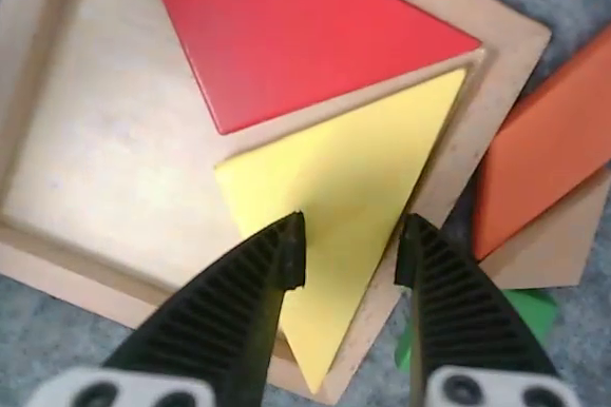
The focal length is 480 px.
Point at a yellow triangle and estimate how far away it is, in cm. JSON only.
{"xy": [349, 155], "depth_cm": 12.3}
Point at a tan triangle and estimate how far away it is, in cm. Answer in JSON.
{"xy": [555, 240], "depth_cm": 12.6}
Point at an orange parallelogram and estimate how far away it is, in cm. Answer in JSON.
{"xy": [560, 129], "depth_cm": 12.0}
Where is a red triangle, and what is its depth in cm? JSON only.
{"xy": [282, 19], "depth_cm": 11.5}
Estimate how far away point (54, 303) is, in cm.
14.0
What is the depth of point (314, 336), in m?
0.14
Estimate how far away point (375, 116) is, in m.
0.12
